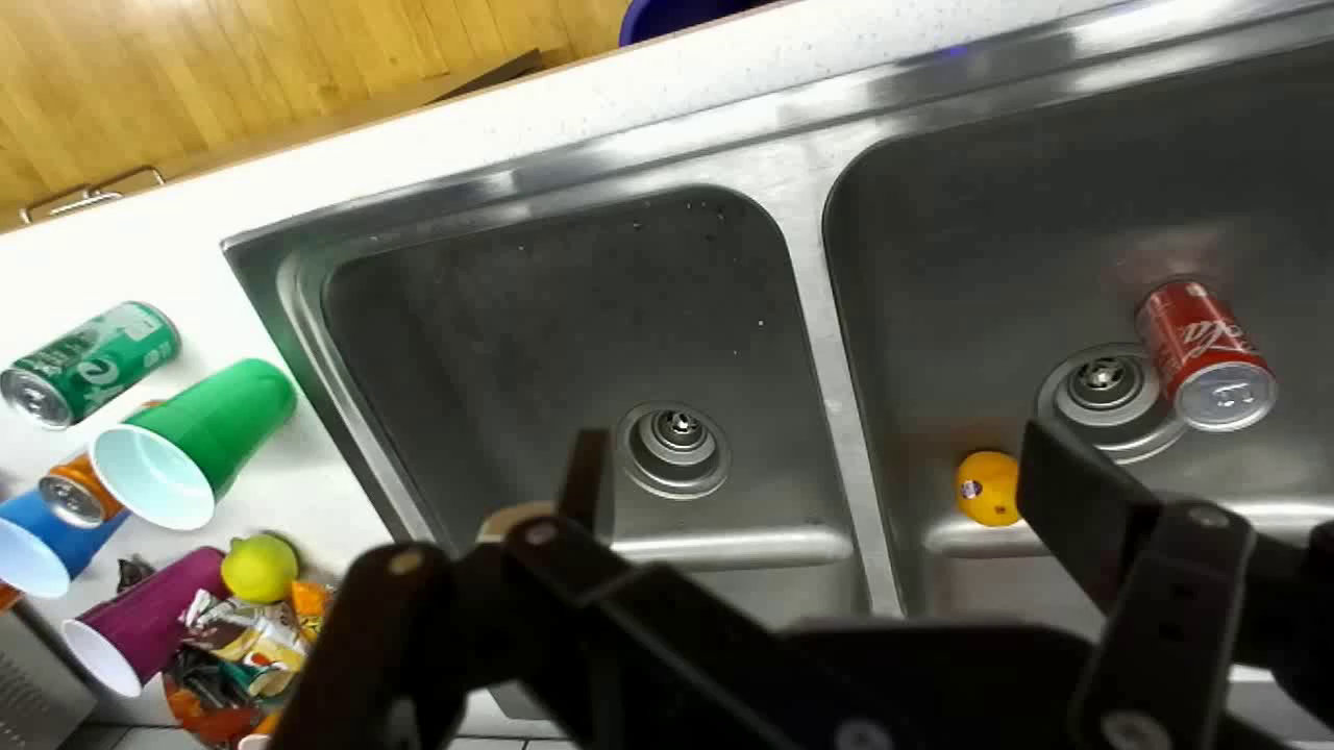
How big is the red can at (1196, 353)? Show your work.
True span: about 11.4 cm
Edges: (1154, 290), (1245, 426)
Apparent span = sqrt((1245 - 1154)^2 + (426 - 290)^2) = 164 px
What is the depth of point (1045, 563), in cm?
65.5
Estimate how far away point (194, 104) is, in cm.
151.8
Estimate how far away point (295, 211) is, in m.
0.521
